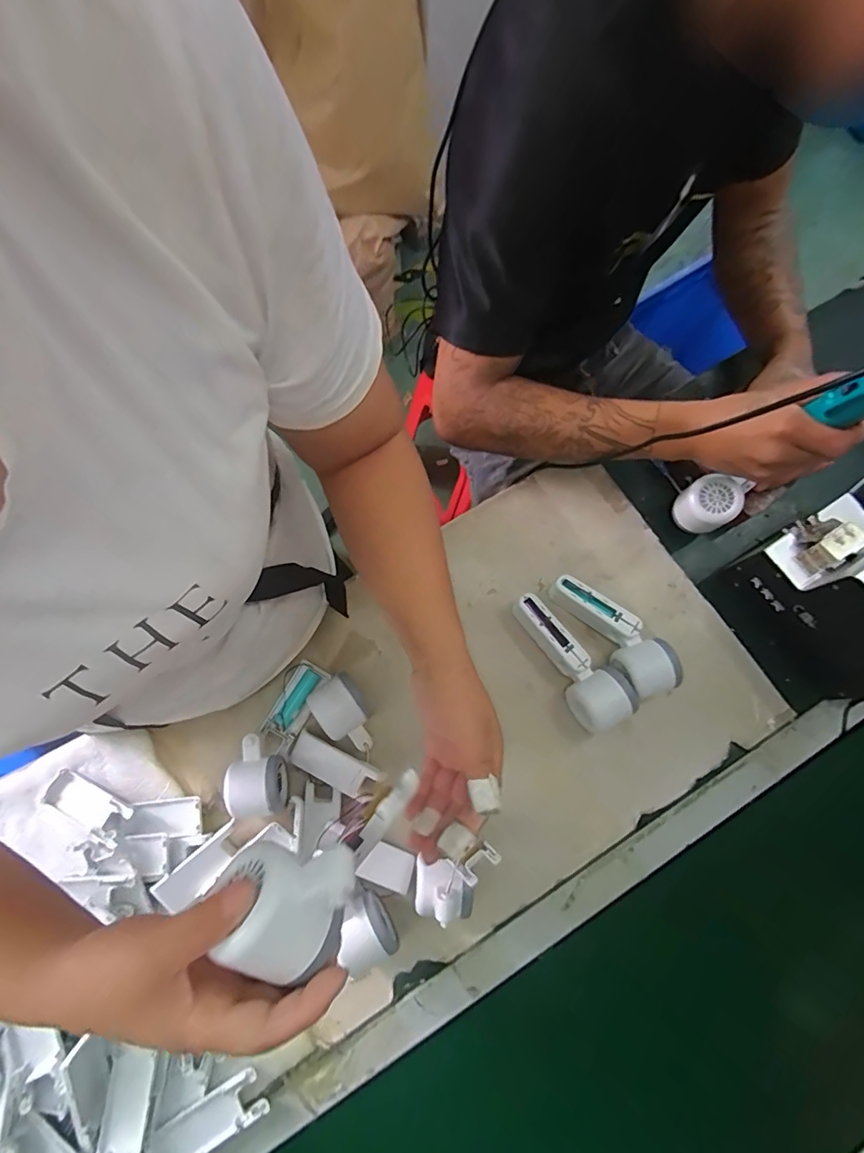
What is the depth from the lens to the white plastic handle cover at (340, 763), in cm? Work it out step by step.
Opposite edges: (292, 746), (377, 790)
Physical size parallel to the image plane ≈ 10.2 cm
Size in pixels = sqrt((377 - 292)^2 + (790 - 746)^2) = 96 px
Focal length ≈ 500 px
Depth = focal length * physical size / size in pixels = 500 * 10.2 / 96 = 53.1 cm
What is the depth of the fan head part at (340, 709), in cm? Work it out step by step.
Opposite edges: (320, 683), (369, 751)
Physical size parallel to the image plane ≈ 8.9 cm
Size in pixels = sqrt((369 - 320)^2 + (751 - 683)^2) = 84 px
Depth = focal length * physical size / size in pixels = 500 * 8.9 / 84 = 53.0 cm
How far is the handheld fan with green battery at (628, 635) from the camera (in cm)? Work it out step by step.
Opposite edges: (570, 576), (667, 693)
Physical size parallel to the image plane ≈ 16.9 cm
Size in pixels = sqrt((667 - 570)^2 + (693 - 576)^2) = 152 px
Depth = focal length * physical size / size in pixels = 500 * 16.9 / 152 = 55.6 cm
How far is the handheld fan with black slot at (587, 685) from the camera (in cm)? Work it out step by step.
Opposite edges: (526, 594), (610, 729)
Physical size parallel to the image plane ≈ 17.5 cm
Size in pixels = sqrt((610 - 526)^2 + (729 - 594)^2) = 159 px
Depth = focal length * physical size / size in pixels = 500 * 17.5 / 159 = 55.0 cm
